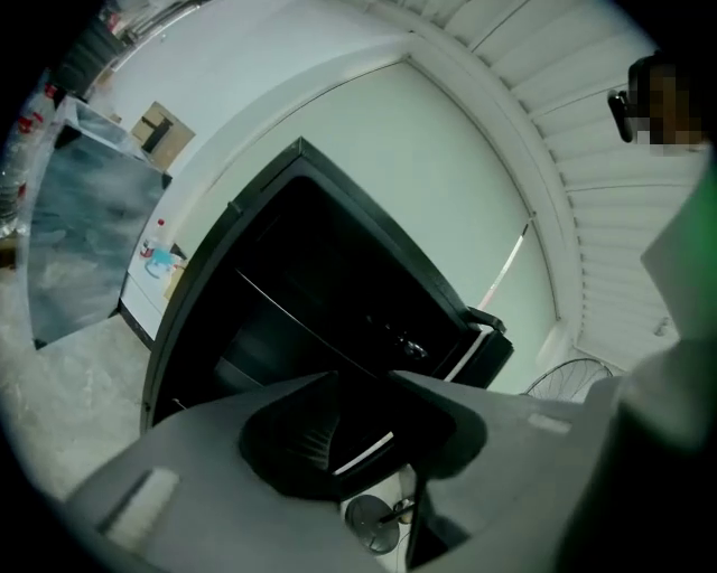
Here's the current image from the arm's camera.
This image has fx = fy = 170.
Q: Give me the depth of the surface at column 458, row 328.
a) 40 centimeters b) 12 centimeters c) 22 centimeters d) 72 centimeters
A: c) 22 centimeters
Q: i need the depth for the surface at column 279, row 157
a) 14 centimeters b) 8 centimeters c) 24 centimeters
A: a) 14 centimeters
Q: Is the surface at column 501, row 364 in front of the surface at column 465, row 349, as seen from the camera?
a) No b) Yes
A: b) Yes
Q: distance from camera to the surface at column 487, row 373?
a) 19 centimeters b) 26 centimeters
A: a) 19 centimeters
